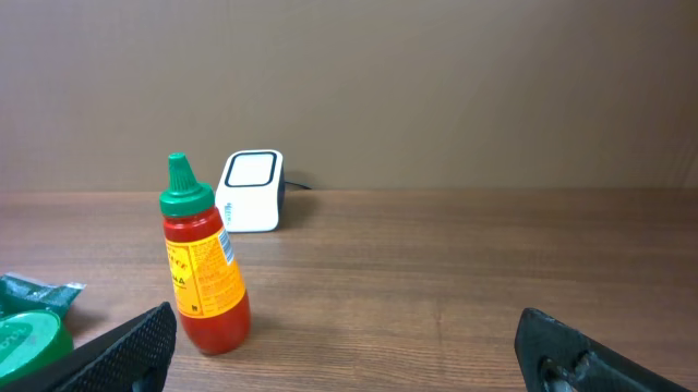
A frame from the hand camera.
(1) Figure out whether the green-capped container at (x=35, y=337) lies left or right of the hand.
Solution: Left
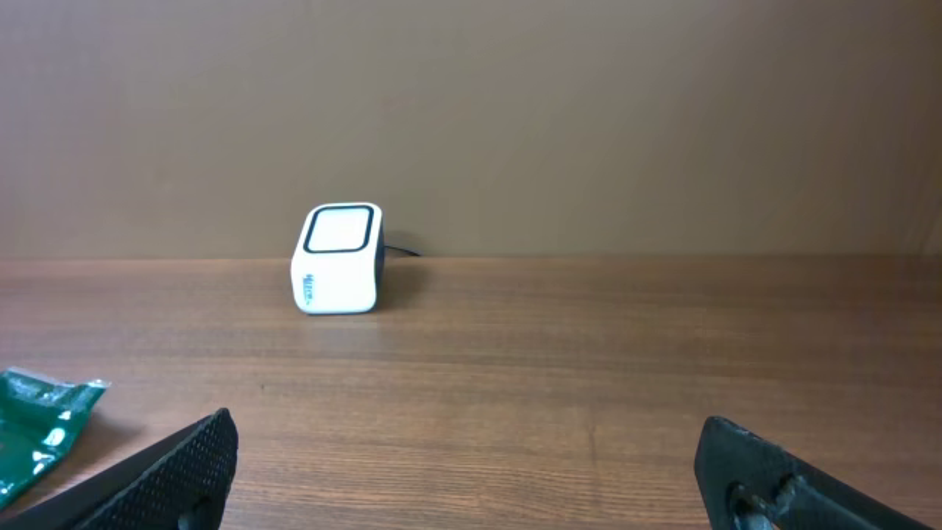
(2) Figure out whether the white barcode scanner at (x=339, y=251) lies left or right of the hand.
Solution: Left
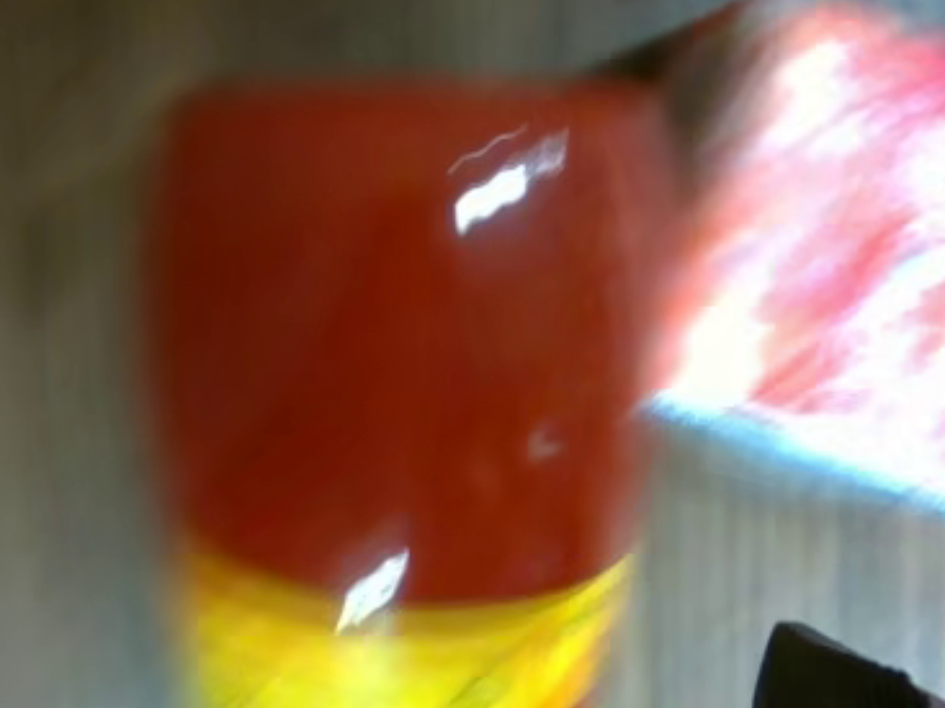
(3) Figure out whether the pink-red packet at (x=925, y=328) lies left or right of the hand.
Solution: Right
